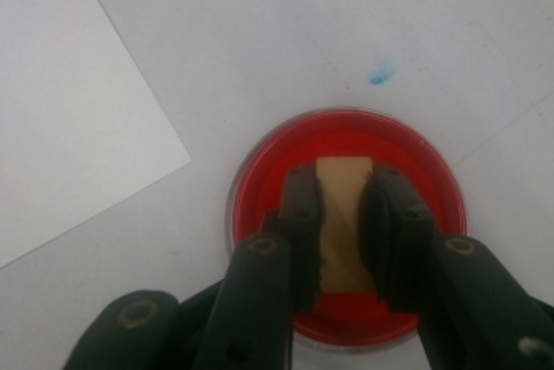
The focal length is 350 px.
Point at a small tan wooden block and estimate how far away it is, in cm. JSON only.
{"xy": [343, 171], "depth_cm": 9.5}
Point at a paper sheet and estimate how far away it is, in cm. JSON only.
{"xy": [78, 141], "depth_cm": 12.3}
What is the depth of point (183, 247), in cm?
11.8
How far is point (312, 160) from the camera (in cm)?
11.6
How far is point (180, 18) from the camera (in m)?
0.138
